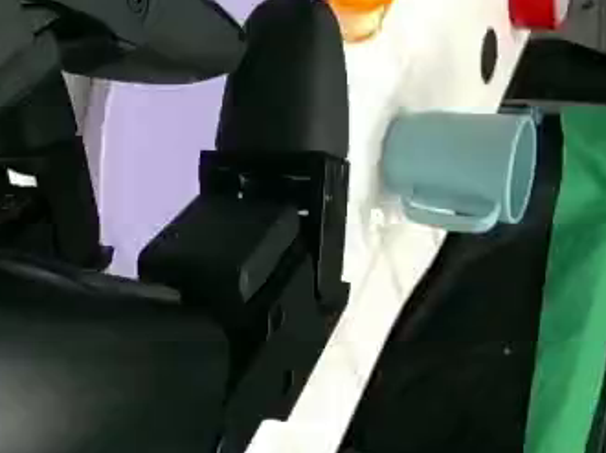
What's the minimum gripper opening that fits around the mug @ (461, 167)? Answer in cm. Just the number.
11.2
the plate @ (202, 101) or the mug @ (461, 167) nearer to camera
plate
